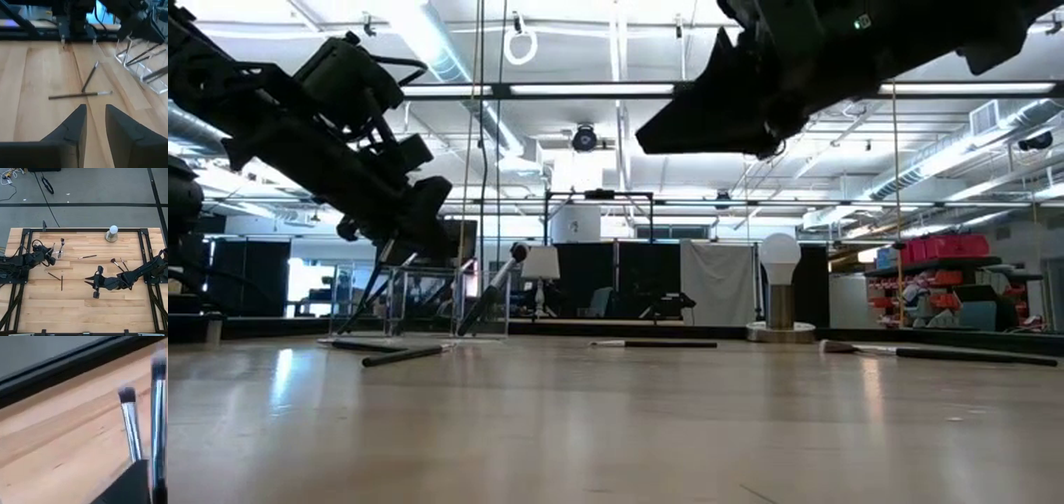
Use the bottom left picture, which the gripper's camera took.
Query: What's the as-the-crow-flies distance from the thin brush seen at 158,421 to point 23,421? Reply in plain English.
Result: From the thin brush seen at 158,421 to point 23,421 it is 17.5 cm.
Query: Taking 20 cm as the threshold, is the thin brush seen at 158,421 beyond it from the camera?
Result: No
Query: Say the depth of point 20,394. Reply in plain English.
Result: The camera sees point 20,394 at a depth of 30.5 cm.
